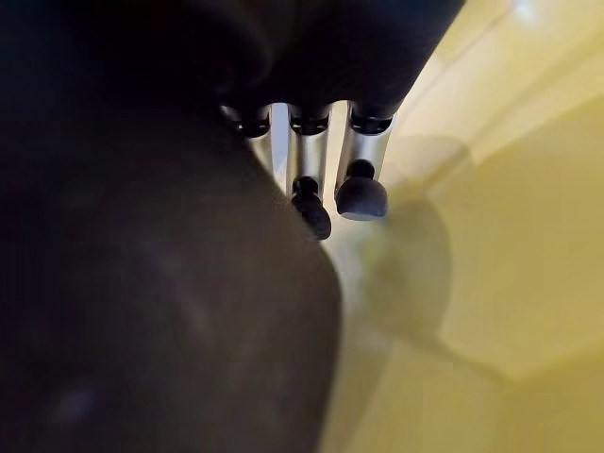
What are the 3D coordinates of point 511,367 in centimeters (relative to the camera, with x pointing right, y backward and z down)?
(6.5, -8.6, 3.7)

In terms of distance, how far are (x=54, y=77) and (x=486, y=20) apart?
6.82 inches

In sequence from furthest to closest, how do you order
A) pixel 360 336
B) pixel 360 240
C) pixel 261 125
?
1. pixel 360 240
2. pixel 360 336
3. pixel 261 125

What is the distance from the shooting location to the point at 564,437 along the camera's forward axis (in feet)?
0.229

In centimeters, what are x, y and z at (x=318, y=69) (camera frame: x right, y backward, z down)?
(0.7, -6.9, -4.0)

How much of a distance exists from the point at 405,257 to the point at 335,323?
0.044 metres

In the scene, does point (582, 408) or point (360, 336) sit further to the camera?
point (360, 336)

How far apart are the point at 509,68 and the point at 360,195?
8.8 cm

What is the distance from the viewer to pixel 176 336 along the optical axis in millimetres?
55

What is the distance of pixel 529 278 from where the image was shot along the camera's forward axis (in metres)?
0.093

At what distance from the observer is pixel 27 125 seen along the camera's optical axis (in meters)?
0.045

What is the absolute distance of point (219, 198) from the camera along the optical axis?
0.063 meters

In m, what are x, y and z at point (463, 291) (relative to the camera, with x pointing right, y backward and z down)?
(0.064, -0.108, 0.018)

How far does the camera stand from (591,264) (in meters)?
0.082

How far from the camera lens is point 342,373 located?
0.402ft

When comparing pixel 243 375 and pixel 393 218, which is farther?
pixel 393 218

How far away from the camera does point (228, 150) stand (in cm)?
6.5

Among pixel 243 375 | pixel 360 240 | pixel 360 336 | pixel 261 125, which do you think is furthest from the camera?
pixel 360 240

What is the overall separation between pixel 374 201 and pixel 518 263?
0.165ft

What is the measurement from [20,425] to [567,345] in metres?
0.116

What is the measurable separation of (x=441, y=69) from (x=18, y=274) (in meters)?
0.181

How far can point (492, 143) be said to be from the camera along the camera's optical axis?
124mm
